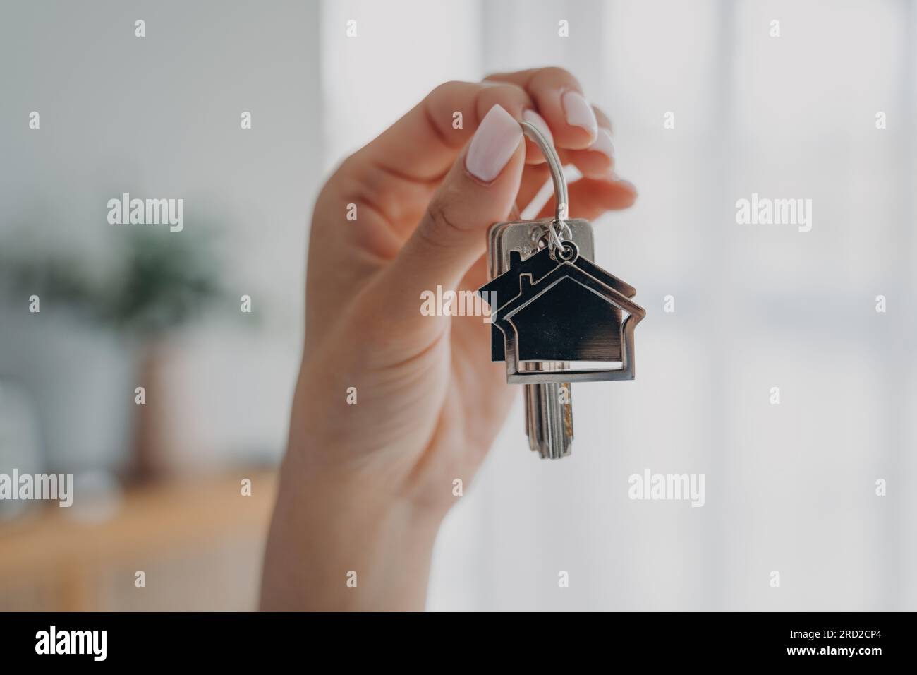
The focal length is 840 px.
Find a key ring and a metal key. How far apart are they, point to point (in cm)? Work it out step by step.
Key ring: at (556, 183), depth ≈ 21.0 cm
Metal key: at (539, 395), depth ≈ 22.0 cm
Offset in the image plane ≈ 5.4 cm
Depth offset = 22.0 − 21.0 = 1.0 cm
Straight-line distance = √(offset in the image plane² + depth offset²) = √(5.4² + 1.0²) = 5.5 cm
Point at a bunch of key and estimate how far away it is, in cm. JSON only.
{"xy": [555, 312], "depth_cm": 20.3}
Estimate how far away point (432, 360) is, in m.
0.28
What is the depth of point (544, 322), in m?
0.20
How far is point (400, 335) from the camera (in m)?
0.26
